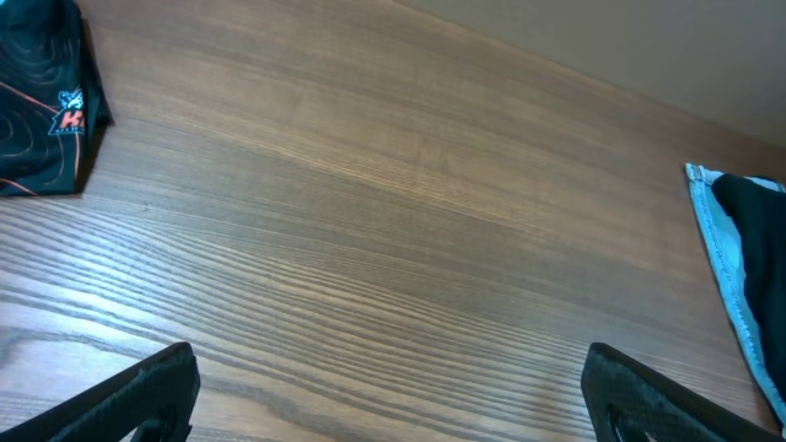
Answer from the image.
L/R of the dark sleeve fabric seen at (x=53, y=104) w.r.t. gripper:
Left.
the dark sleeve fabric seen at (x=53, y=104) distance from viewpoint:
37.3 centimetres.
